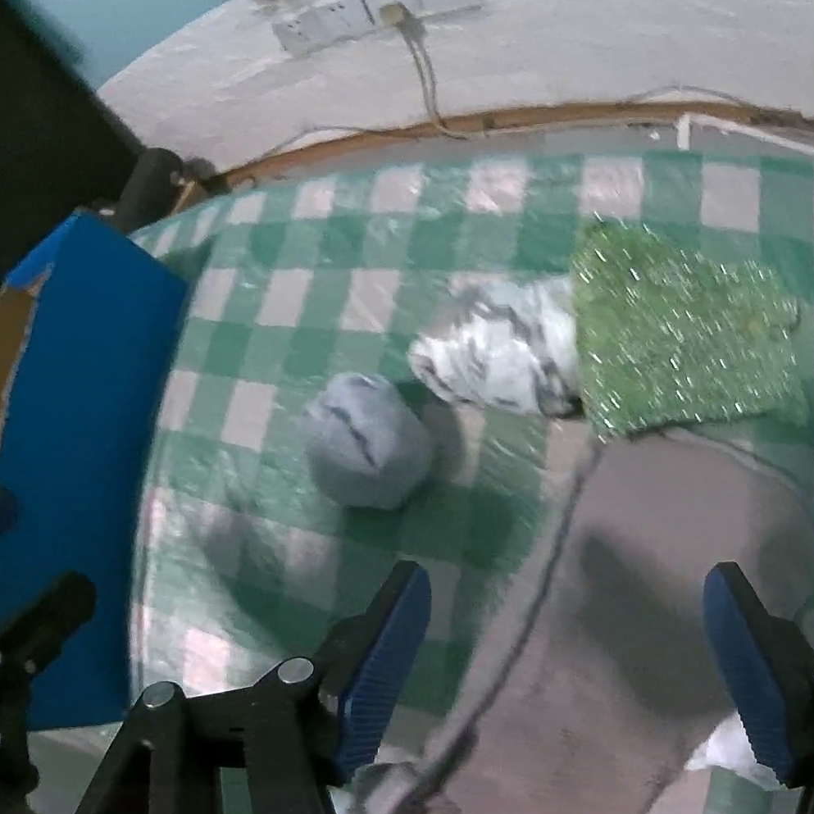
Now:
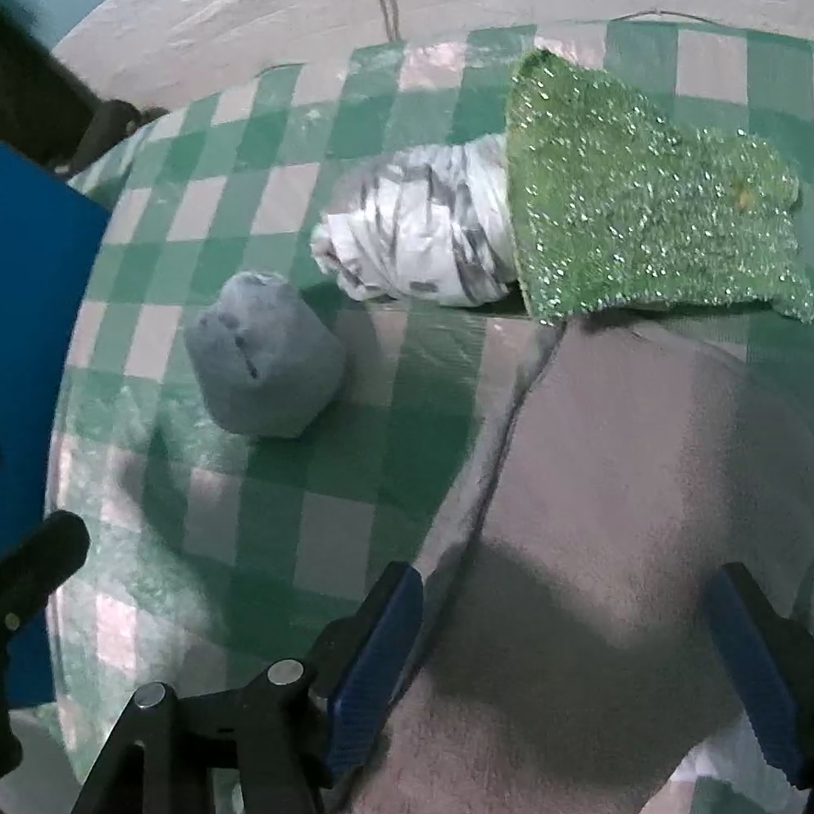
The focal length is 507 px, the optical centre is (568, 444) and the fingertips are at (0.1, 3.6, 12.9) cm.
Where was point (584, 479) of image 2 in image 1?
[629, 550]
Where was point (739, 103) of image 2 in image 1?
[752, 231]
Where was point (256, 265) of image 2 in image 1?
[354, 362]
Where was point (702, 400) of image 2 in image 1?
[717, 484]
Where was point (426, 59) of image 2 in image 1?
[490, 182]
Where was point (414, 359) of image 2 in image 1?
[491, 450]
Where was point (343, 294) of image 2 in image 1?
[430, 393]
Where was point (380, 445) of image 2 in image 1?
[464, 517]
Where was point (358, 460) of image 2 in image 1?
[445, 528]
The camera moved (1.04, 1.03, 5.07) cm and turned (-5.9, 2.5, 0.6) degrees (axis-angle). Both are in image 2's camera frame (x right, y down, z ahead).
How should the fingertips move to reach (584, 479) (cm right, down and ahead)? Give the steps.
Match in image 1: (629, 550)
Lens distortion: small
Corrected for the turn = (629, 550) rotated by (5.9, -2.5, -0.6) degrees = (607, 496)
Parallax in x = 607 - 584 = 23 px
Pixels from centre = 607 - 568 = 39 px
Depth = (focal length * move right - pixels from centre * move ahead) / parallax = (507 * 1.04 - 39 * 5.07) / 23 = (527.28 - 197.73) / 23 = 329.55 / 23 = 14.3 cm
Right of the camera = (x - centre x) * depth / focal length = (584 - 568) * 14.3 / 507 = 0.5 cm
Down from the camera = (y - centre y) * depth / focal length = (479 - 444) * 14.3 / 507 = 1.0 cm
Offset = (right, down, depth) - fingertips = (0.5, 1.0, 14.3) - (0.1, 3.6, 12.9) = (0.4, -2.6, 1.4) cm
Between the fingers? no
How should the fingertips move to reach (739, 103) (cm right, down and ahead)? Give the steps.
Match in image 1: (752, 231)
Lens distortion: too large to triangulate
Estimated depth ≈ 16.2 cm
Right of the camera ≈ 6.9 cm
Down from the camera ≈ -13.7 cm
Offset = (right, down, depth) - fingertips = (6.9, -13.7, 16.2) - (0.1, 3.6, 12.9) = (6.8, -17.3, 3.3) cm
Between the fingers? no
